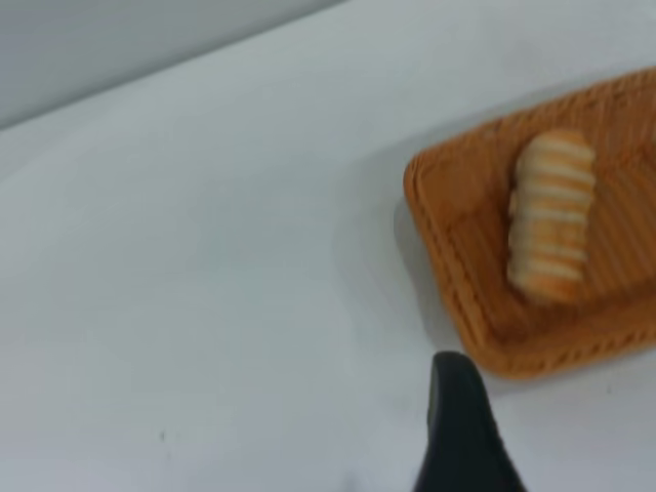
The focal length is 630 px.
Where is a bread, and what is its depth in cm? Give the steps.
Pixel: (551, 228)
Edge pixels: (539, 301), (560, 129)
Size in the image = √((560 - 539)² + (301 - 129)²) = 173 px
True size ≈ 14.6 cm
Depth = focal length × true size / size in the image = 630 × 14.6 / 173 = 53.2 cm
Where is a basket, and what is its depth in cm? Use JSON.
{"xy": [450, 277], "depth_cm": 47.3}
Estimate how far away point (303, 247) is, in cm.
58.4
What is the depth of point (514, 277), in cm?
51.7
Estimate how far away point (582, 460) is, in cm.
50.1
